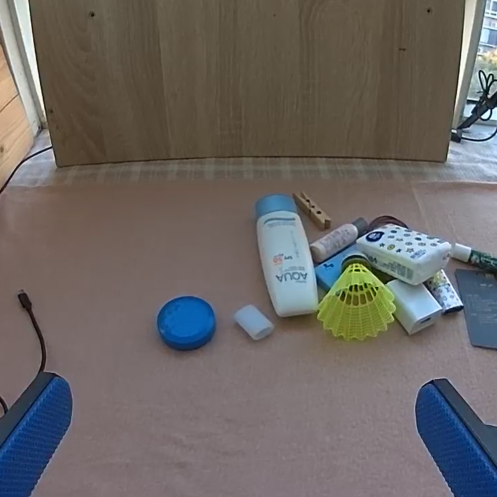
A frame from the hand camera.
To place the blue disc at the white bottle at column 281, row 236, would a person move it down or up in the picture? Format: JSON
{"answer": "up"}
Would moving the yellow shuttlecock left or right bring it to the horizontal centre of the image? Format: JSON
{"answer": "left"}
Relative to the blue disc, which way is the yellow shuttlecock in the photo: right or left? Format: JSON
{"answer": "right"}
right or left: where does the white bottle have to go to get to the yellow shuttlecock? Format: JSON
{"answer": "right"}
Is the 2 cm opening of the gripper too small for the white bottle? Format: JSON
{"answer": true}
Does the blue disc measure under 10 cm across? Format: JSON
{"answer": true}
